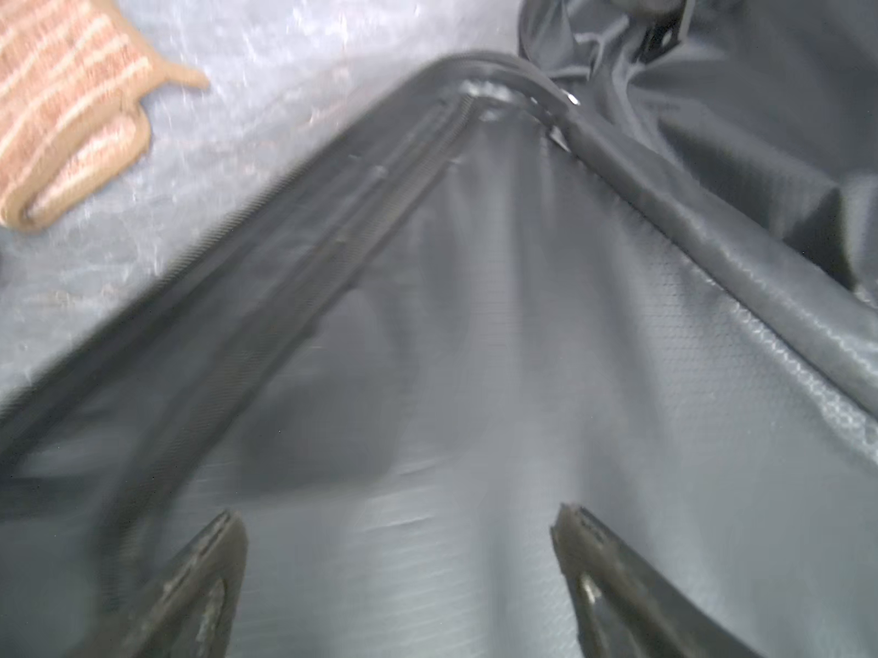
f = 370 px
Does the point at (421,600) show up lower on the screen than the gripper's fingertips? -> Yes
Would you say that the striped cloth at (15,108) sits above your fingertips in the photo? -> Yes
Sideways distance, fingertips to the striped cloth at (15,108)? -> Left 20.4 cm
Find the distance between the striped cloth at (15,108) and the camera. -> 19.6 cm
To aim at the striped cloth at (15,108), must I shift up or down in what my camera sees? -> Up
